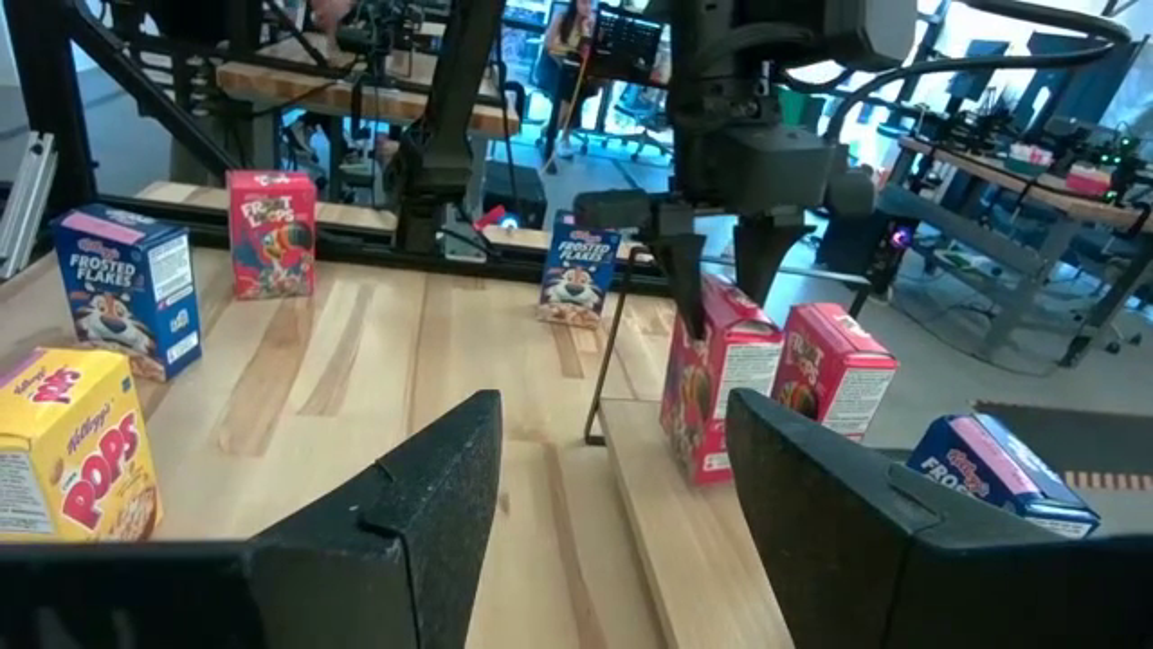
Which side of the photo is the red box seen at 271,195 on, right or left? left
Which half of the photo, right or left, would you crop off to keep the yellow cereal box seen at 78,471? right
Was the camera aimed too far right to have the yellow cereal box seen at 78,471 centred? yes
